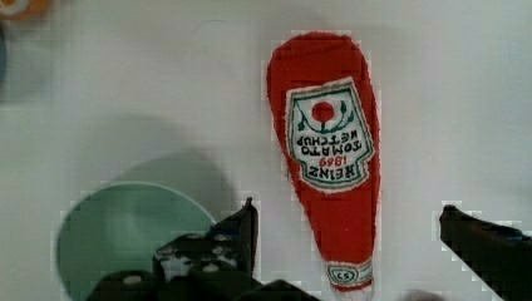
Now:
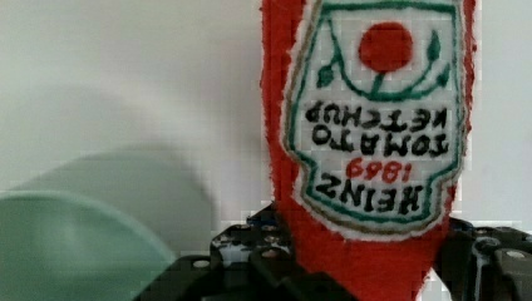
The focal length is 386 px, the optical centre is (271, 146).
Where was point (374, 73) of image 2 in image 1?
[320, 122]
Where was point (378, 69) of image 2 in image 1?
[321, 120]
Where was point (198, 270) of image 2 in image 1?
on the gripper
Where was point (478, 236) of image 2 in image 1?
on the gripper
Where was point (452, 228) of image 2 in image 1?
on the gripper
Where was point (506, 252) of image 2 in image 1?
on the gripper
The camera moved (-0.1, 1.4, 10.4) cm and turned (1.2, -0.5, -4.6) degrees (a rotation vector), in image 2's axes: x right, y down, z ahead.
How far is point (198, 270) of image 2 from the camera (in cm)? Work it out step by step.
In image 1: it moves with the camera, so can't triangulate
Depth ≈ 10.0 cm
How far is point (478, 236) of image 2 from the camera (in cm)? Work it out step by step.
In image 1: it moves with the camera, so can't triangulate
Depth ≈ 12.7 cm
